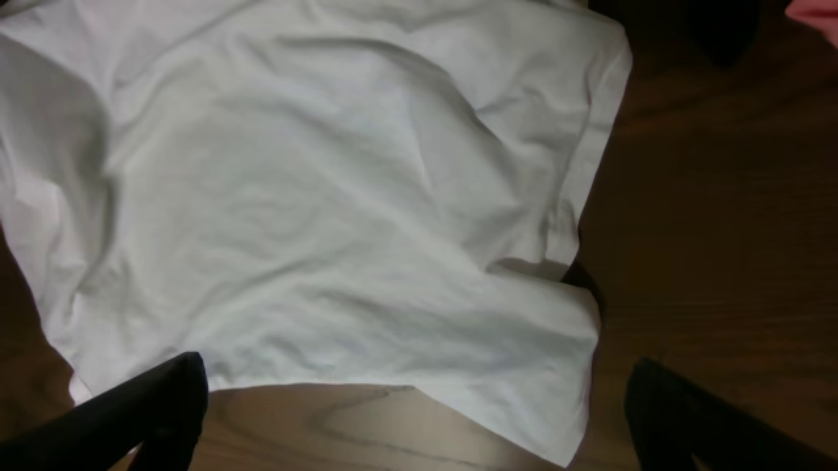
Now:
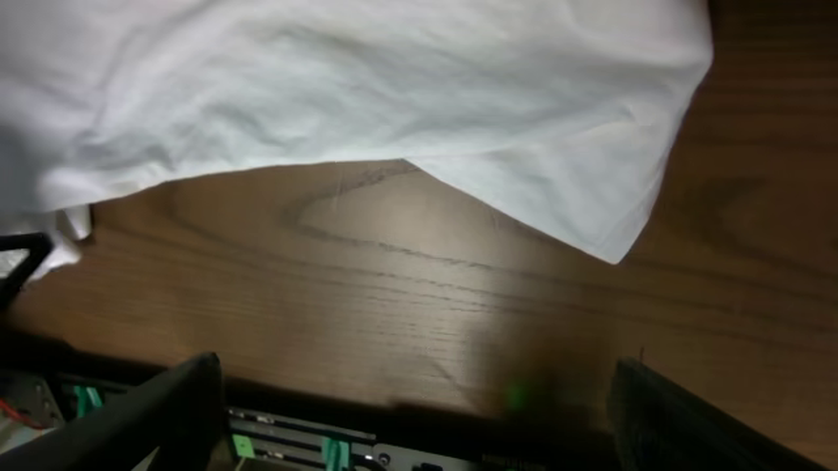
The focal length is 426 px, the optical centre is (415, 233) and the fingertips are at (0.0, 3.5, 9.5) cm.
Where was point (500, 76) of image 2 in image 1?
[470, 334]
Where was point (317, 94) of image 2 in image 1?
[344, 337]
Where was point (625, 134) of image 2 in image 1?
[552, 379]
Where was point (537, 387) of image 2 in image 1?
out of view
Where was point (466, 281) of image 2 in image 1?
out of view
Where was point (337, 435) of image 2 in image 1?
out of view
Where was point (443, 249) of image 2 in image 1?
[435, 449]
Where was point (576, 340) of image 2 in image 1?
out of view
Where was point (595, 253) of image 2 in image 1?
[548, 458]
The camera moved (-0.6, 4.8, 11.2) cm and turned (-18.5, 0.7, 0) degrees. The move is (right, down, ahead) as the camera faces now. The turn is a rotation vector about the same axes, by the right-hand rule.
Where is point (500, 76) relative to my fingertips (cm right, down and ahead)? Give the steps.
In image 1: (470, 334)
Lens distortion: small
Without the rotation = (470, 334) rotated by (18.5, -0.7, 0) degrees = (463, 194)
Shift in y = 194 - 76 = 118 px
Pixels from centre = 194 - 233 = -39 px
Depth = (focal length · move down - pixels from centre · move ahead) / shift = (426 · 4.8 - (-39) · 11.2) / 118 = (2044.8 - (-436.8)) / 118 = 2481.6 / 118 = 21.0 cm
Right of the camera = (x - centre x) · depth / focal length = (500 - 415) · 21.0 / 426 = 4.2 cm
Down from the camera = (y - centre y) · depth / focal length = (76 - 233) · 21.0 / 426 = -7.7 cm
Offset = (right, down, depth) - fingertips = (4.2, -7.7, 21.0) - (0.0, 3.5, 9.5) = (4.2, -11.2, 11.5) cm
Between the fingers? no
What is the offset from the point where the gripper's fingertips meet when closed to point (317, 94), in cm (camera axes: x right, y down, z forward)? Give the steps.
In image 1: (344, 337)
Lens distortion: small
Without the rotation = (344, 337) rotated by (18.5, -0.7, 0) degrees = (340, 197)
Shift in y = 197 - 94 = 103 px
Pixels from centre = 197 - 233 = -36 px
Depth = (focal length · move down - pixels from centre · move ahead) / shift = (426 · 4.8 - (-36) · 11.2) / 103 = (2044.8 - (-403.2)) / 103 = 2448 / 103 = 23.8 cm
Right of the camera = (x - centre x) · depth / focal length = (317 - 415) · 23.8 / 426 = -5.5 cm
Down from the camera = (y - centre y) · depth / focal length = (94 - 233) · 23.8 / 426 = -7.8 cm
Offset = (right, down, depth) - fingertips = (-5.5, -7.8, 23.8) - (0.0, 3.5, 9.5) = (-5.5, -11.3, 14.3) cm
Between the fingers? no
